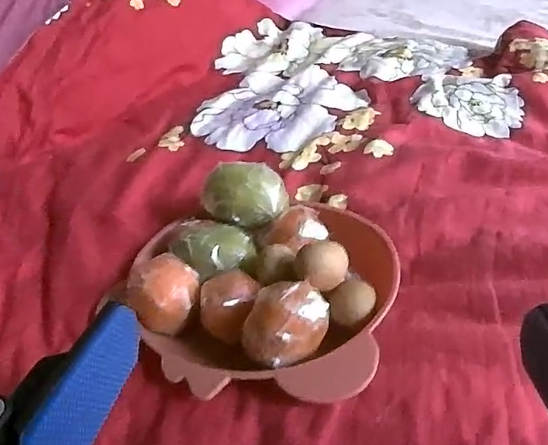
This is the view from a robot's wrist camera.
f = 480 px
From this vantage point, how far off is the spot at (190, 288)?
The camera is 24.3 centimeters from the spot at (190, 288).

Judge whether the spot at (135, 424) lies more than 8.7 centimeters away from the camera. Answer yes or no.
yes

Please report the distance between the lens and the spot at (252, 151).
It's roughly 37.4 centimeters from the lens.

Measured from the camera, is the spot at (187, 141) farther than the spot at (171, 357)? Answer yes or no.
yes

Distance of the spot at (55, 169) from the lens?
The depth is 39.8 centimeters.

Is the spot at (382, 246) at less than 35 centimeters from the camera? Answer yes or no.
yes

